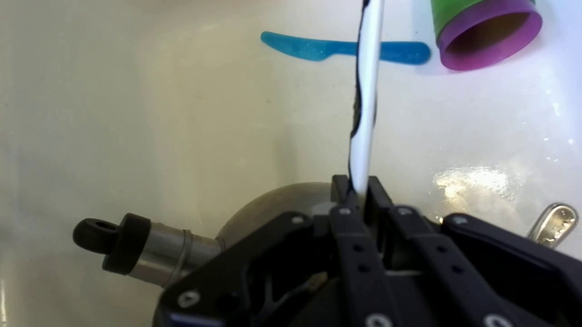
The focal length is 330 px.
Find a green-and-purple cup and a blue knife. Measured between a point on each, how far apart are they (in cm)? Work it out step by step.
Green-and-purple cup: pixel (473, 20), depth ≈ 26.0 cm
Blue knife: pixel (327, 47), depth ≈ 35.1 cm
Difference across the image ≈ 10.5 cm
Depth difference = 35.1 - 26.0 = 9.1 cm
Total distance = √(difference across the image² + depth difference²) = √(10.5² + 9.1²) = 13.9 cm
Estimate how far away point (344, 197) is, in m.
0.14
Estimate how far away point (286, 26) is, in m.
0.36
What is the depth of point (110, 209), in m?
0.28
